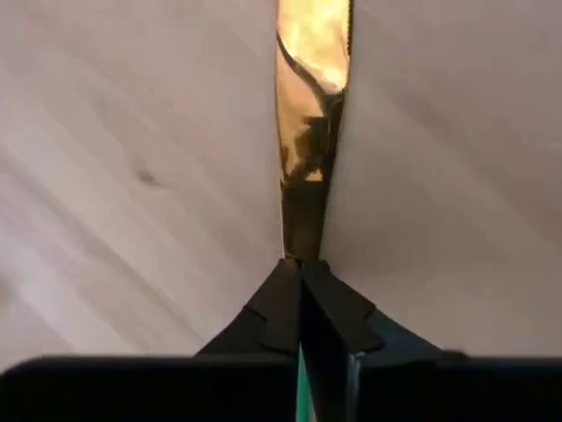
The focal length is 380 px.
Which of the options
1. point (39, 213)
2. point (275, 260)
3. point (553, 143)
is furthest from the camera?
point (39, 213)

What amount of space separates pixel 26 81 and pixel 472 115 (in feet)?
0.455

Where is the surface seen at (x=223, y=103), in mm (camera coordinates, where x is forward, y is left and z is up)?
(109, 17, 31)

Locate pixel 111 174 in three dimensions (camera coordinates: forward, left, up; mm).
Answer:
(124, 56, 12)

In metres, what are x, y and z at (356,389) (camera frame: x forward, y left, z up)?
(0.061, -0.012, -0.029)

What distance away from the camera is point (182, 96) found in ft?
0.367

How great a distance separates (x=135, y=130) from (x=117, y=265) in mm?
48

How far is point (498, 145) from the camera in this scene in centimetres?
9.3

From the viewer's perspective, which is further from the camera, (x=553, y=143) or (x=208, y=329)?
(x=208, y=329)

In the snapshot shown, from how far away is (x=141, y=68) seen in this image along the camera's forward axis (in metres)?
0.113

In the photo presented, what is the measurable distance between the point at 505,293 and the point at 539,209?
0.023m

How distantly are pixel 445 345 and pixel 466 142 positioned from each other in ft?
0.182

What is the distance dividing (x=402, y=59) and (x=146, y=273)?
4.02 inches

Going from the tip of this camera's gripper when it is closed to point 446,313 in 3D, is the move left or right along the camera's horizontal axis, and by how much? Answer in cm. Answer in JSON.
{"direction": "right", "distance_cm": 3.9}

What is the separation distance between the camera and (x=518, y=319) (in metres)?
0.101

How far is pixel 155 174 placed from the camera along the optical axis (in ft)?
0.392

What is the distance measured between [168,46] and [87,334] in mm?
109

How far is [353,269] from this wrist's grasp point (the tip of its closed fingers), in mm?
14

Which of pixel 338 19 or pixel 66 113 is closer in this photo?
pixel 338 19

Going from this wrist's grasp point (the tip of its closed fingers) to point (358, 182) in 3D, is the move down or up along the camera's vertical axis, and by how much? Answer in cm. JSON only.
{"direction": "up", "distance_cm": 2.6}

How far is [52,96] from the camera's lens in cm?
12.4

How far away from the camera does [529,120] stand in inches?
3.57

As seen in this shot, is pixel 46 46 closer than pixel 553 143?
No

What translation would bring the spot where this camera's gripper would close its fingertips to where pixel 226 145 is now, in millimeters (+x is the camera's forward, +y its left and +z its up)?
(2, 22, 38)

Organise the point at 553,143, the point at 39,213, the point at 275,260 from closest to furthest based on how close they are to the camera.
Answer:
the point at 553,143 < the point at 275,260 < the point at 39,213

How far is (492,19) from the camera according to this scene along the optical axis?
0.289 feet

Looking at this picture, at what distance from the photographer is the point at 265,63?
0.339 ft
